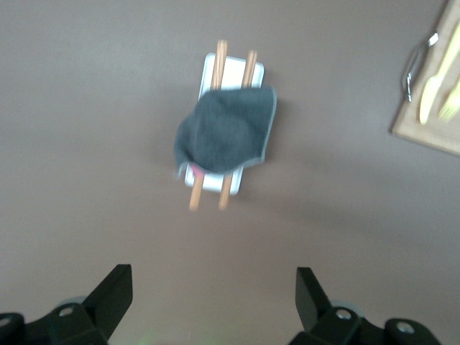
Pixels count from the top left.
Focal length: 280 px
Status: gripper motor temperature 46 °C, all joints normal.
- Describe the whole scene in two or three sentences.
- A plain greyish-brown surface is seen from above, with two black gripper fingers at the bottom of the view. Near the upper middle, a dark grey-blue cloth is draped across two wooden sticks and a white rectangular object. At the upper right, part of a tan board is visible with yellow cutlery on it and a metal handle at its edge.
- From the fingertips, how far forward (along the gripper axis) is the cloth seen at [226, 130]?
- roughly 9.8 inches
- Follow the gripper's pointing line: does it get within 2 inches of the cloth seen at [226, 130]? (Y/N)
- N
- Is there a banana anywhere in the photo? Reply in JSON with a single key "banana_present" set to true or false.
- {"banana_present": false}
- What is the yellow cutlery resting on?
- The yellow cutlery is on a tan board or tray.
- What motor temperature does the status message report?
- The status message reports a gripper motor temperature of 46 °C.
